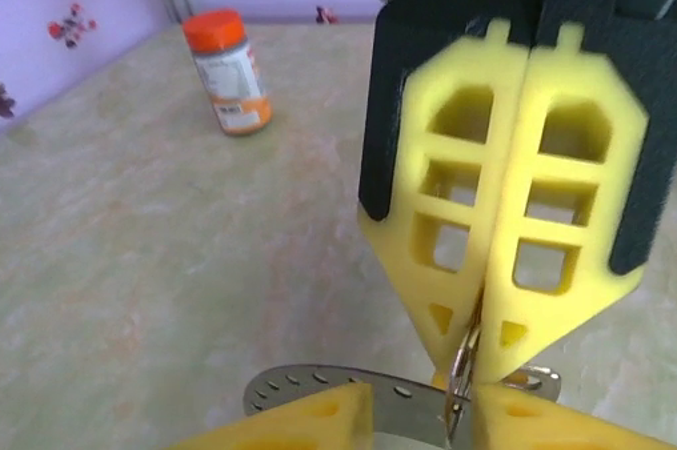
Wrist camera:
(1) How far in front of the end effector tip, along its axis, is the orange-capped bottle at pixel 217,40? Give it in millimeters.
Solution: I'd say 399 mm.
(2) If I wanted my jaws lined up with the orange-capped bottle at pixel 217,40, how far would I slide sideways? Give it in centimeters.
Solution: 18.1 cm left, approximately.
